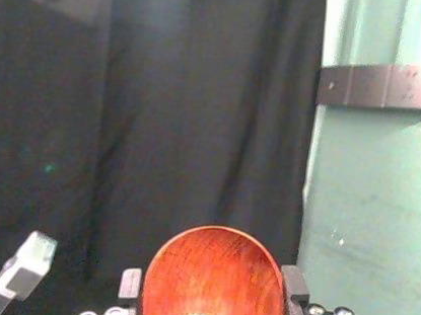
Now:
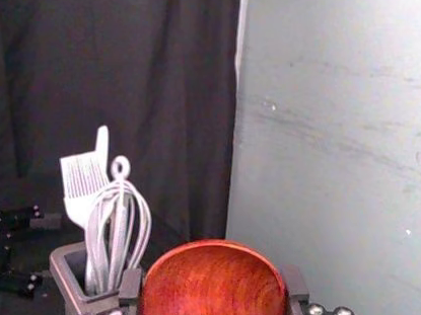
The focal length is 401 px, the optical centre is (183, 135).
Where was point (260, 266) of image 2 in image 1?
on the gripper
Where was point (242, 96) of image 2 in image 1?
[308, 225]
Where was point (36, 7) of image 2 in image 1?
[131, 125]
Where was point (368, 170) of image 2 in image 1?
out of view
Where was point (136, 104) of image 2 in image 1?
[204, 221]
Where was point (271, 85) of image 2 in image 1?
[340, 219]
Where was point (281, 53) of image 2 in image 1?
[352, 189]
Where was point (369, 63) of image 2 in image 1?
out of view
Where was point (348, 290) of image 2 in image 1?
out of view
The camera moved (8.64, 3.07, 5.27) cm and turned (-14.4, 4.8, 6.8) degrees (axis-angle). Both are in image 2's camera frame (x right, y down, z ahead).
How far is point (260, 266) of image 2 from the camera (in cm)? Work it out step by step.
Match in image 1: it moves with the camera, so can't triangulate
Depth: about 16.0 cm
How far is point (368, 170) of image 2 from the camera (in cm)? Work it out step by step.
Match in image 1: out of view, so can't triangulate
Depth: about 70.7 cm
